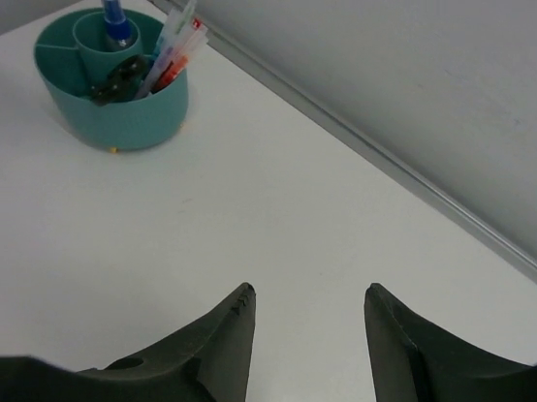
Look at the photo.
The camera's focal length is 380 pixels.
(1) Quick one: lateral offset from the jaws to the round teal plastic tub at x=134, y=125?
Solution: left 19.2cm
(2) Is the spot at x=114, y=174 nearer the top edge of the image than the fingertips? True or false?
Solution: true
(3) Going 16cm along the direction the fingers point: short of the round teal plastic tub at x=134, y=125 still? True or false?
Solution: true
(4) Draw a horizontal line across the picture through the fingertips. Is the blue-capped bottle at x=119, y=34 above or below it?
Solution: above
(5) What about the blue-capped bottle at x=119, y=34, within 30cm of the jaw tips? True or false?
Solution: false
